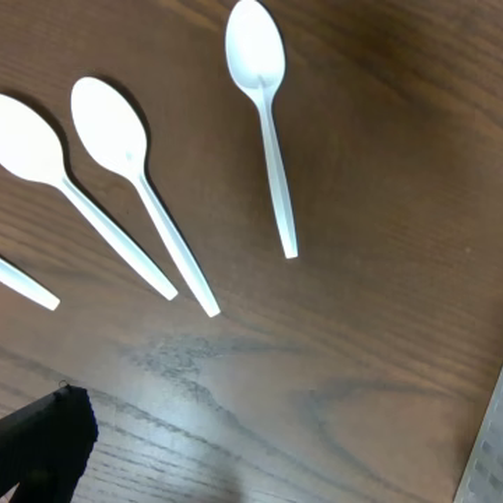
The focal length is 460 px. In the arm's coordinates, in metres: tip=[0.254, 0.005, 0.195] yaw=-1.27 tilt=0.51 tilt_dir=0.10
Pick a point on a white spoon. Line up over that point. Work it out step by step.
White spoon: at (254, 44)
Where the gripper would land: (262, 317)
Error right in the picture ≈ -0.008 m
Error up in the picture ≈ 0.178 m
Picture right, in the arm's axes = (cos(yaw), sin(yaw)) = (cos(-1.27), sin(-1.27)) = (0.296, -0.955)
Picture up, in the arm's axes = (-sin(yaw), cos(yaw)) = (0.955, 0.296)
Move = error right × picture right + error up × picture up = -0.008 × (0.296, -0.955) + 0.178 × (0.955, 0.296) = (0.168, 0.060) m
Target = tip + move = (0.254, 0.005) + (0.168, 0.060) = (0.422, 0.065) m
Length of the move = √(0.168² + 0.060²) = 0.178 m
Lined up before moving (within 0.02 m)? 0.178 ≥ 0.02, so no
